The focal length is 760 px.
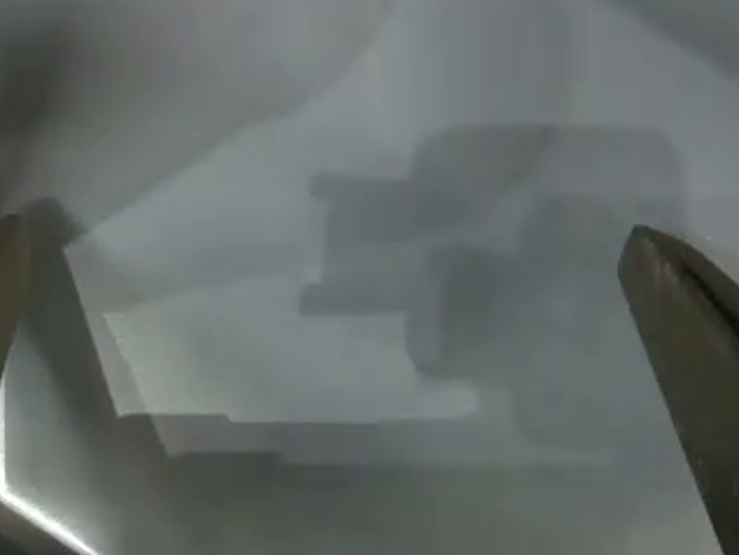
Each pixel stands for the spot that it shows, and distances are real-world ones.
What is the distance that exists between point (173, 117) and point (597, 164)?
3.08 inches

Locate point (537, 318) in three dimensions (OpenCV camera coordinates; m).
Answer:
(0.029, 0.007, 0.140)

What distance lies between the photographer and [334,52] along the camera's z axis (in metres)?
0.143

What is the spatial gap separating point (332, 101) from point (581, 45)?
49 millimetres

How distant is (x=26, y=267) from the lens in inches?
5.07

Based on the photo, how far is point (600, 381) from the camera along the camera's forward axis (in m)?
0.140

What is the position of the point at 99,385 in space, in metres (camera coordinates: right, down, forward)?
(-0.048, 0.019, 0.132)

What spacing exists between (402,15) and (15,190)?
7.9 centimetres

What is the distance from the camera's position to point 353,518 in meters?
0.133

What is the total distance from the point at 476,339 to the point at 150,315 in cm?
5.8

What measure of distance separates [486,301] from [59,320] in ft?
0.249

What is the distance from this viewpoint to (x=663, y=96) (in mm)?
154

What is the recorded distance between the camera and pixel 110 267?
13.4cm

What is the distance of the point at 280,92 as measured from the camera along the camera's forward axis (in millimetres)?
140

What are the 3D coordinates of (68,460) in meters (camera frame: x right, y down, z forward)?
(-0.053, 0.032, 0.129)

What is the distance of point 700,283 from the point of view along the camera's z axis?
0.114 m

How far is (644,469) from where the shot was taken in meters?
0.139

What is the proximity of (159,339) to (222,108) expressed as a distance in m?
0.044
